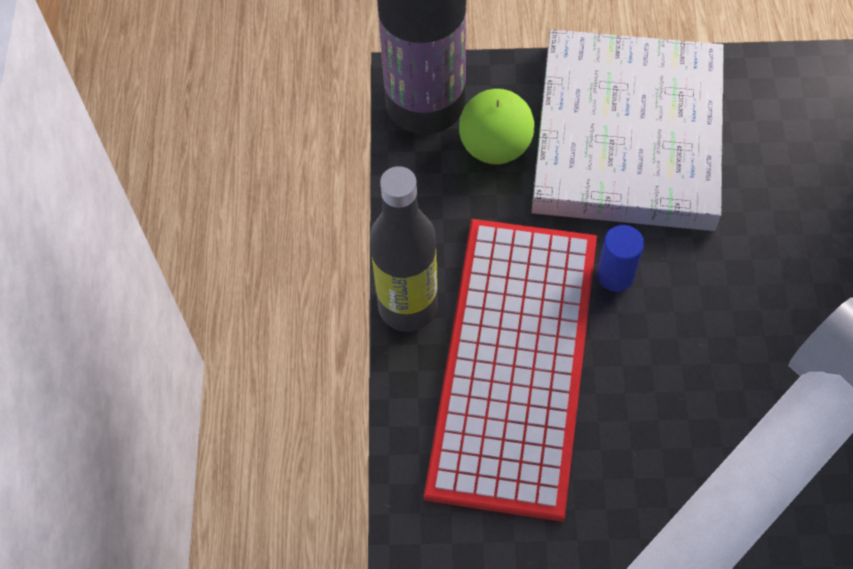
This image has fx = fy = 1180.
estimated depth of the box @ (631, 131): 125.1 centimetres
foreground pick, the bottle @ (403, 255) vs pixel (716, 115): the bottle @ (403, 255)
estimated depth of the cylinder @ (619, 258): 113.9 centimetres
further back: pixel (397, 321) or pixel (701, 36): pixel (701, 36)
the keyboard @ (514, 372) depth value: 114.6 centimetres
pixel (737, 435) distance from lens: 112.6 centimetres
camera depth of pixel (9, 290): 117.9 centimetres
pixel (832, 253) distance from viewpoint: 121.4 centimetres
